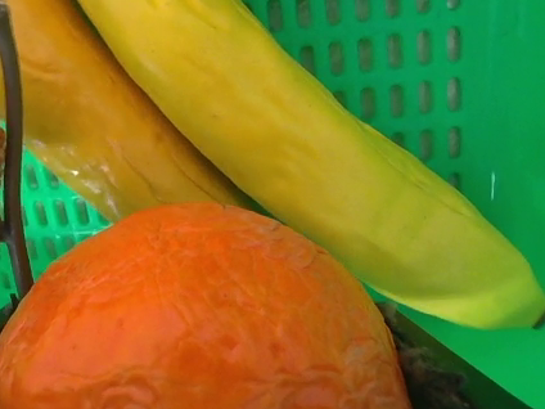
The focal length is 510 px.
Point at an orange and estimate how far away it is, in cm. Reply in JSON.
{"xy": [201, 345], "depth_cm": 6.1}
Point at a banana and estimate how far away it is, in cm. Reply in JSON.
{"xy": [265, 97], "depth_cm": 9.3}
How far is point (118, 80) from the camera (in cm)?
10.6
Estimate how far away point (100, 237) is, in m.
0.078
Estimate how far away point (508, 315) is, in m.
0.108
